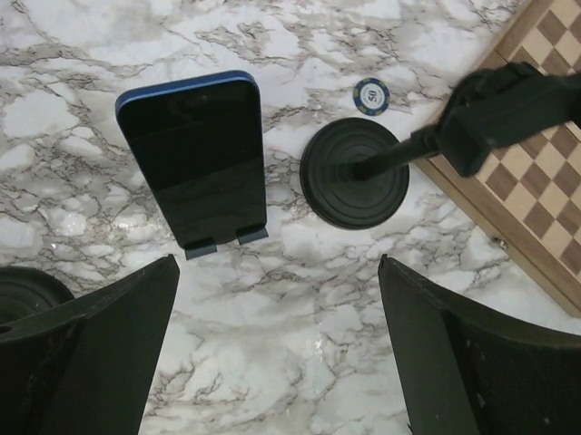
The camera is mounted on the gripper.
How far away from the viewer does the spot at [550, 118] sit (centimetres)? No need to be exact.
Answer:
15
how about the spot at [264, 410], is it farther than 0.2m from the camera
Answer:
Yes.
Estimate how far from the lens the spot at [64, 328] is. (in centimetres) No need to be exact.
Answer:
8
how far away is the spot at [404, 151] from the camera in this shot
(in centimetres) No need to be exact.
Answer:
25
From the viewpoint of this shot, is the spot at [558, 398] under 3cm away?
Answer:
No.
